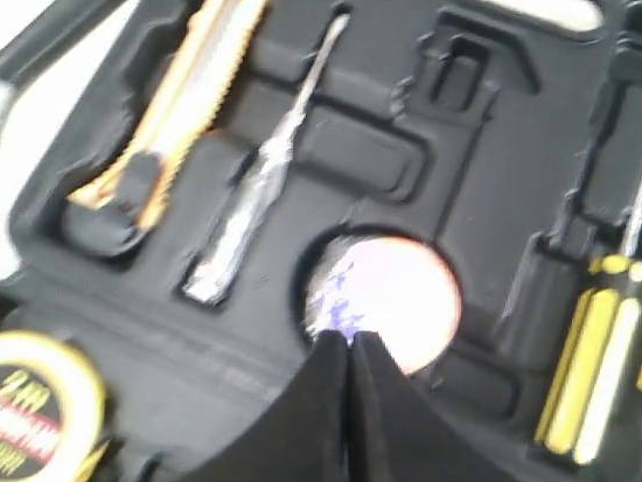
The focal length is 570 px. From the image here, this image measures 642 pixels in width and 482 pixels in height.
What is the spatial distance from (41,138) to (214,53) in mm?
85

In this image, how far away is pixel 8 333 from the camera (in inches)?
8.15

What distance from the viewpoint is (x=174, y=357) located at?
8.05 inches

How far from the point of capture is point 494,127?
8.96 inches

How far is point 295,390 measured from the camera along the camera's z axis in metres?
0.090

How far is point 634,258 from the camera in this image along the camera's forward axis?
0.220m

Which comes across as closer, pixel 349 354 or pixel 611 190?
pixel 349 354

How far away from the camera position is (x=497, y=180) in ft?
0.727

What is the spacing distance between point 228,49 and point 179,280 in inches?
3.94

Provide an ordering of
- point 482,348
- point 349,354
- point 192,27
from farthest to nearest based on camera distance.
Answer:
point 192,27 → point 482,348 → point 349,354

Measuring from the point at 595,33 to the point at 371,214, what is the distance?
121 mm

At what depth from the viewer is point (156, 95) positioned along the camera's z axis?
0.794 ft

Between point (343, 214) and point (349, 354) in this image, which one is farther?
point (343, 214)

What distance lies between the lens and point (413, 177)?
0.230 meters

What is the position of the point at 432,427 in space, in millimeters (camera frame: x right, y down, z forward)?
(15, 26, 79)

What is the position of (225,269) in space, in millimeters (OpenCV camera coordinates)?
(-36, 10, 216)

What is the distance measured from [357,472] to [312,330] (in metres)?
0.114

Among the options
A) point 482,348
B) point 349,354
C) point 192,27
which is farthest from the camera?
point 192,27

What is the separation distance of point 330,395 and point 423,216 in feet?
0.472

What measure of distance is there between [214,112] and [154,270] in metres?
0.070

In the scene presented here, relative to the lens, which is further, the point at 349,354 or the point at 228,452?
the point at 349,354

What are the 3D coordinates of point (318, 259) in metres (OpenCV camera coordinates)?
(-0.001, 0.007, 0.215)

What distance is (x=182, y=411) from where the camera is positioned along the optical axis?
19.9 centimetres
